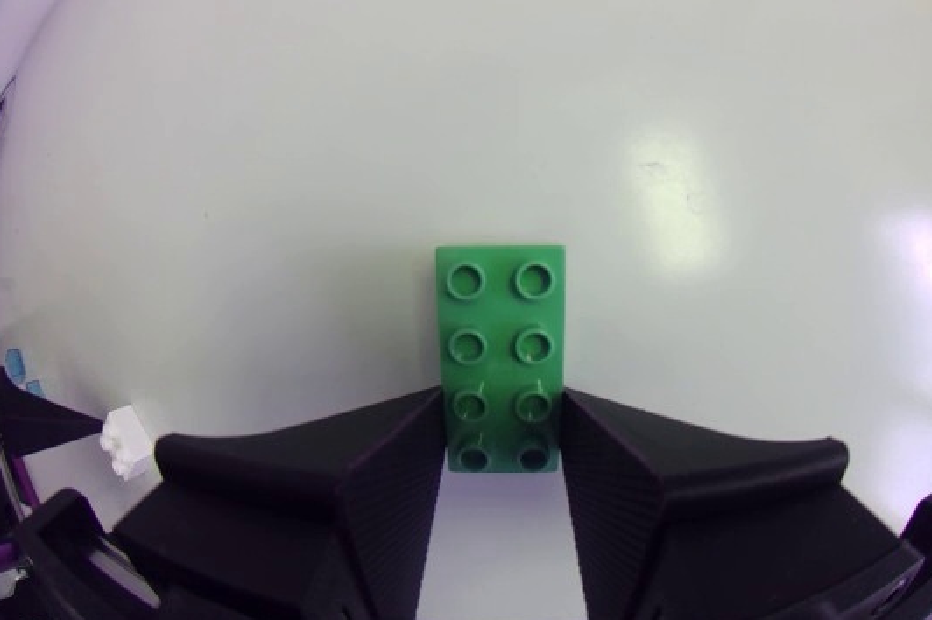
**Question:** Could you tell me whether the large green eight-stud brick would fit into a gap 80 millimeters wide?
**Answer:** yes

**Question:** how far away is the large green eight-stud brick from the camera in this shot
**Answer:** about 106 millimeters

